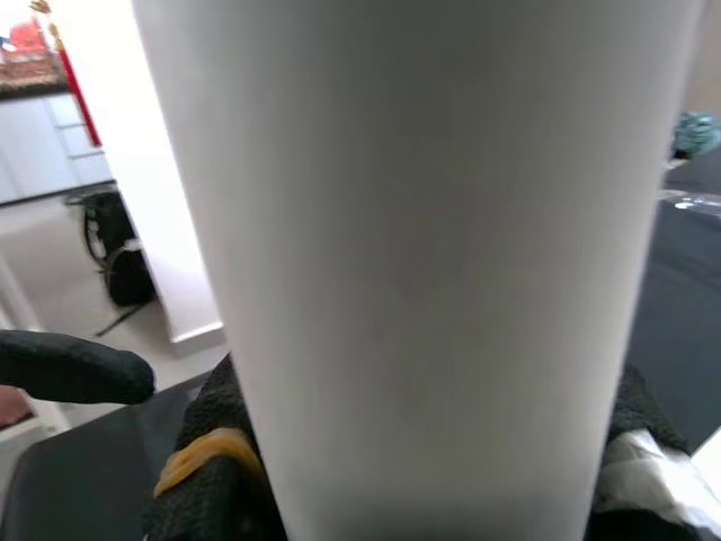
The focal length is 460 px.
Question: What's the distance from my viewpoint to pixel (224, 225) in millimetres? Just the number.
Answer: 60

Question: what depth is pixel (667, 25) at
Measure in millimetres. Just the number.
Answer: 48

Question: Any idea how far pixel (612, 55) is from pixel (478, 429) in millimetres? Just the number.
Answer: 47

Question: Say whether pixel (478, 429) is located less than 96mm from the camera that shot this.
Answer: Yes

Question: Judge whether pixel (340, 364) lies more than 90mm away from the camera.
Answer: No

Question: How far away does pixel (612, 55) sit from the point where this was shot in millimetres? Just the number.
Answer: 44

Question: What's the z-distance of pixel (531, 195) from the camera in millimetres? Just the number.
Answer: 51

